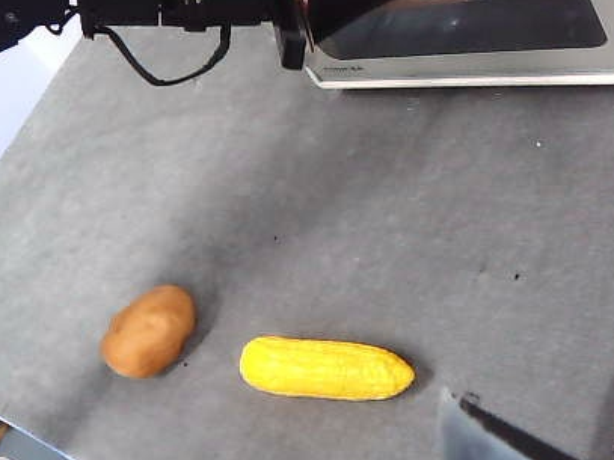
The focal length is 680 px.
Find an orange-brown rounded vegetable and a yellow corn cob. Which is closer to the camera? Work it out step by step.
Orange-brown rounded vegetable: at (144, 341), depth ~ 57.3 cm
Yellow corn cob: at (284, 365), depth ~ 49.0 cm
Depths: 49.0 < 57.3
Closer to the camera: yellow corn cob
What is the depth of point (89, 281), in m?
0.730
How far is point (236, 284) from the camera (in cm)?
61.0
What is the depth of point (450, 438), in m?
0.107
